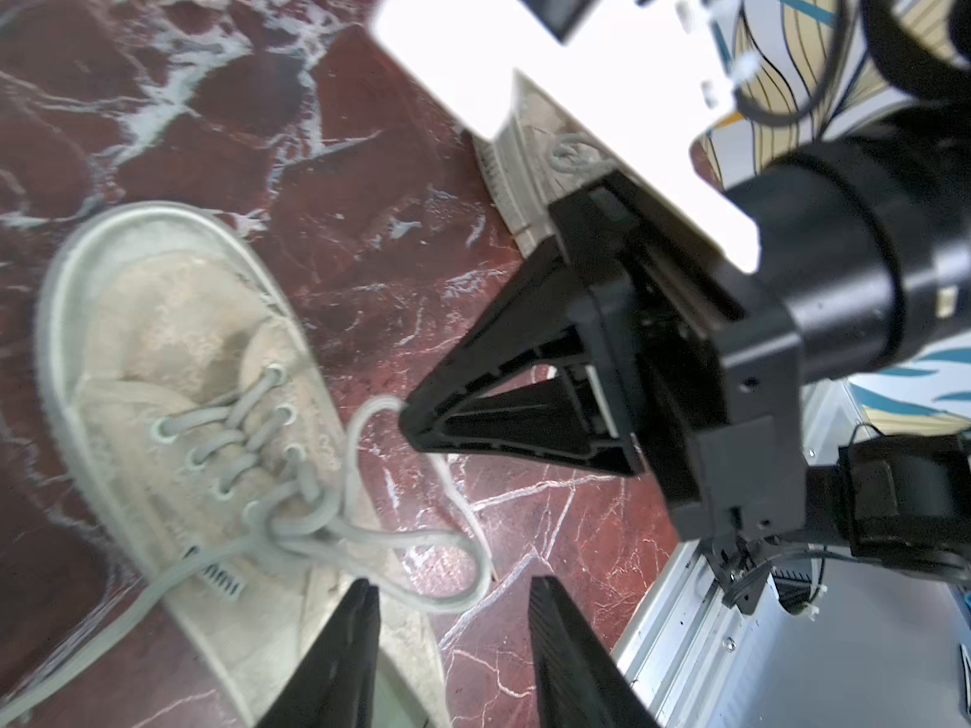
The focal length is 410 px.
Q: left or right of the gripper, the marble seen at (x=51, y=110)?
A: Left
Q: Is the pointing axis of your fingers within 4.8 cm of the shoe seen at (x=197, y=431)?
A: No
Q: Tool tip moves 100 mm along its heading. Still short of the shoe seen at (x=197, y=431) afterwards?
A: No
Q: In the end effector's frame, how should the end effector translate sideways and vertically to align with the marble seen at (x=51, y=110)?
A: Left by 18.9 cm; up by 10.1 cm
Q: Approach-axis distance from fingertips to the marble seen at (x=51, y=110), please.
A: 15.9 cm
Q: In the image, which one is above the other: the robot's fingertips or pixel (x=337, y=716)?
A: The robot's fingertips
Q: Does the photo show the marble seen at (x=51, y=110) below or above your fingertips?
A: Above
